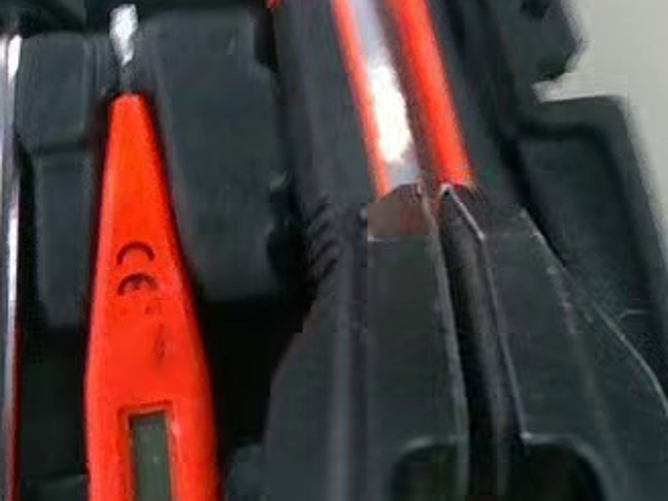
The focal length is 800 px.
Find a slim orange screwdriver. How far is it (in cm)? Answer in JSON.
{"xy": [147, 351], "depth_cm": 11.5}
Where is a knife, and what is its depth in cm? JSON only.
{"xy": [346, 49], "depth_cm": 13.3}
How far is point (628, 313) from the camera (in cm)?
11.8
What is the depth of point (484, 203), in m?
0.085
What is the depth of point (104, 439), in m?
0.109
